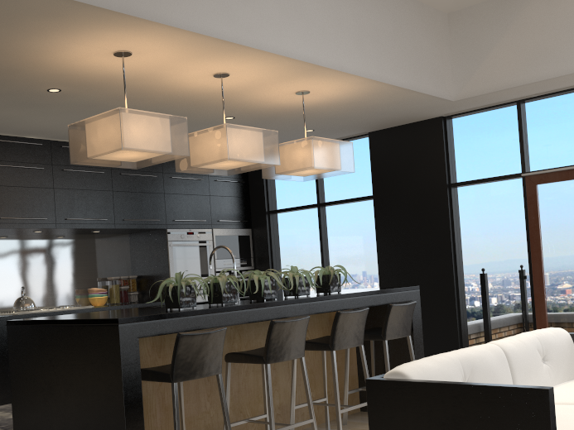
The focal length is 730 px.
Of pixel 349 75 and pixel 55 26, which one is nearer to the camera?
pixel 55 26

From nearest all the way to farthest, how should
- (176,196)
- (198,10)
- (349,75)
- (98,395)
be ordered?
(98,395) → (198,10) → (349,75) → (176,196)

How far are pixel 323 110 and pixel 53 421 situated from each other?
3901 millimetres

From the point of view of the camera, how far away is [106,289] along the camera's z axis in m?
8.27

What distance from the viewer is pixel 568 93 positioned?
6.95 meters

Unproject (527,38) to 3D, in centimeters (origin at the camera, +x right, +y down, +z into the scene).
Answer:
(205, -151, 657)

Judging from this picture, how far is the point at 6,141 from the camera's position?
266 inches

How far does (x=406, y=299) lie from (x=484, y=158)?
7.06 feet

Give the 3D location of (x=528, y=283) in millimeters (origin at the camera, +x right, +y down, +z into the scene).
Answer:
(2293, 659, 7131)

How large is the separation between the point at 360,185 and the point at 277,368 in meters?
3.30

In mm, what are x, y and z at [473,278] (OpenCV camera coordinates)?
(1869, 643, 7481)

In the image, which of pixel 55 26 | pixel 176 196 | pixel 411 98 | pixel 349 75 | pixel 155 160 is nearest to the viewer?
pixel 55 26

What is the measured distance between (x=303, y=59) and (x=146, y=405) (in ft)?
8.63

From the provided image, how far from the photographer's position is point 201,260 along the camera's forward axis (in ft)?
28.0

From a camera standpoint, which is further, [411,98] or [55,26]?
[411,98]

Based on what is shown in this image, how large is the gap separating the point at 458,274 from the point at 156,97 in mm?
3576

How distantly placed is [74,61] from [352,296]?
2.55m

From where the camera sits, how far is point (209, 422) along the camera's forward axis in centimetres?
496

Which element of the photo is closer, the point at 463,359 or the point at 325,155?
the point at 463,359

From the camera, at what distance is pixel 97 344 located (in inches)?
153

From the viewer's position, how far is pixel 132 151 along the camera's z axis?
4.55m

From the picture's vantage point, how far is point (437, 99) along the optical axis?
271 inches

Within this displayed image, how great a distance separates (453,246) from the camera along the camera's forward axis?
756cm
